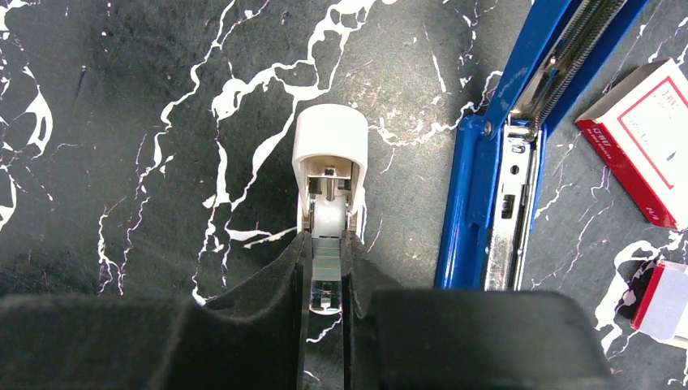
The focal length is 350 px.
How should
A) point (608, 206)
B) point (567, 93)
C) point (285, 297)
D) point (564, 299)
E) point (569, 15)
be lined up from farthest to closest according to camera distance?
point (608, 206) → point (567, 93) → point (569, 15) → point (285, 297) → point (564, 299)

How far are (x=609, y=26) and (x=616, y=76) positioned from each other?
7.2cm

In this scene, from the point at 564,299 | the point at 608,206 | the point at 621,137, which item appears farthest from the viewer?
the point at 608,206

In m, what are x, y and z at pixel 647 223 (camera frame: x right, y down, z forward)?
(0.153, 0.013, 0.176)

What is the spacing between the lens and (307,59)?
0.158 m

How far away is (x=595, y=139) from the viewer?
0.162m

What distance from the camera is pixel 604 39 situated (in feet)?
0.358

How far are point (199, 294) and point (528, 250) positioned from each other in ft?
0.554

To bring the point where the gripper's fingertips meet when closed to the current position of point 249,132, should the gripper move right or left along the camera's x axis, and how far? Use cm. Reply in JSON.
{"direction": "left", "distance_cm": 3.6}

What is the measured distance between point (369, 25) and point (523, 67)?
0.070 meters

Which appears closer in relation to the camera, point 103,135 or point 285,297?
point 285,297

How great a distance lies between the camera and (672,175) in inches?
6.12

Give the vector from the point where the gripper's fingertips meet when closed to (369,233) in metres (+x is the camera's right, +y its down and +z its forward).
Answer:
(0.020, 0.000, 0.025)

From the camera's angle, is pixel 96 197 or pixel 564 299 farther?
pixel 96 197

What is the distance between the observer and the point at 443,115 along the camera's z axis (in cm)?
16.4

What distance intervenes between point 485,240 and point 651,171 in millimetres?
83

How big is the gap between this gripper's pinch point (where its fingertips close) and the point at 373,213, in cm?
3.3

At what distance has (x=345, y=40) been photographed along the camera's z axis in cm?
15.7

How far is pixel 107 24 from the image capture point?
154 millimetres

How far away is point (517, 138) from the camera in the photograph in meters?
0.140

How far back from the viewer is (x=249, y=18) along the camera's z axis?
0.507ft

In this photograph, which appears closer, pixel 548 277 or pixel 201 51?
pixel 201 51

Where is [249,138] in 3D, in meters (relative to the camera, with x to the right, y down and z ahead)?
(-0.044, -0.028, 0.164)

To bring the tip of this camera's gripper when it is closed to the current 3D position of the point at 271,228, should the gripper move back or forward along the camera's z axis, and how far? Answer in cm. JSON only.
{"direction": "forward", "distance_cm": 2.3}

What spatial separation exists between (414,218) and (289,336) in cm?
10.6

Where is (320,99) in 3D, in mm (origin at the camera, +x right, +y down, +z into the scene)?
(-11, -45, 162)

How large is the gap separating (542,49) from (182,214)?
163 millimetres
